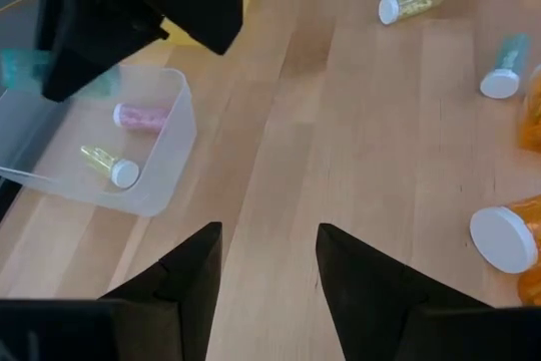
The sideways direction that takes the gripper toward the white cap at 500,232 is right.
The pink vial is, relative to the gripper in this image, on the left.
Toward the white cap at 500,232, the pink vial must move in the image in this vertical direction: down.
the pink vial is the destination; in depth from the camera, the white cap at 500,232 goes farther
